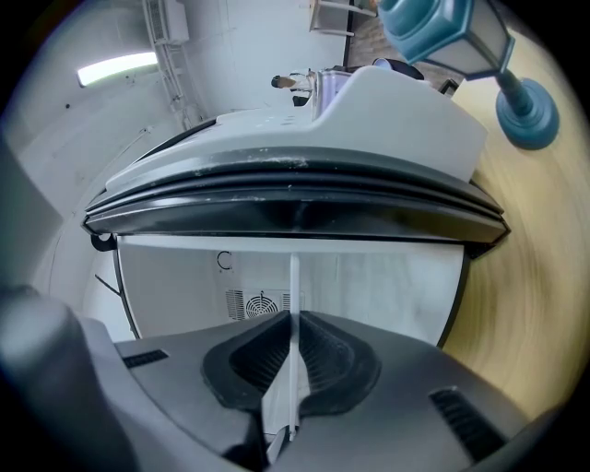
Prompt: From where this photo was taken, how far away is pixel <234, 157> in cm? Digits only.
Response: 5.7

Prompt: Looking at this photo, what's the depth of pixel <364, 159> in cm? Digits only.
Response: 5.1

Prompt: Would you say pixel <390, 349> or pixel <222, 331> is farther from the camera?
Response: pixel <222, 331>

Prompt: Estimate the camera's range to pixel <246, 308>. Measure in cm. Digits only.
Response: 32.3

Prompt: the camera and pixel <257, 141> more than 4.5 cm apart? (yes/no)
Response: Yes

